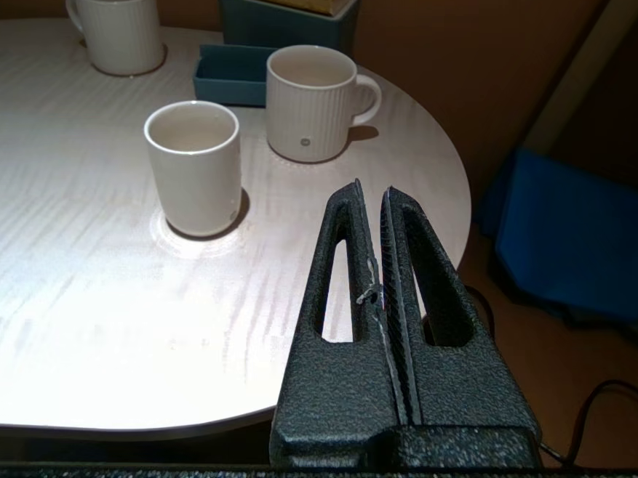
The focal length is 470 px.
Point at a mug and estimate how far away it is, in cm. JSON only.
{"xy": [191, 128], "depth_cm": 39.4}
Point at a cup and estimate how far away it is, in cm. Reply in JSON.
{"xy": [327, 90], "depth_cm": 43.6}
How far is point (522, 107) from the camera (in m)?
0.806
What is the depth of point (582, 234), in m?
0.721
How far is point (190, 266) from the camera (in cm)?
39.1
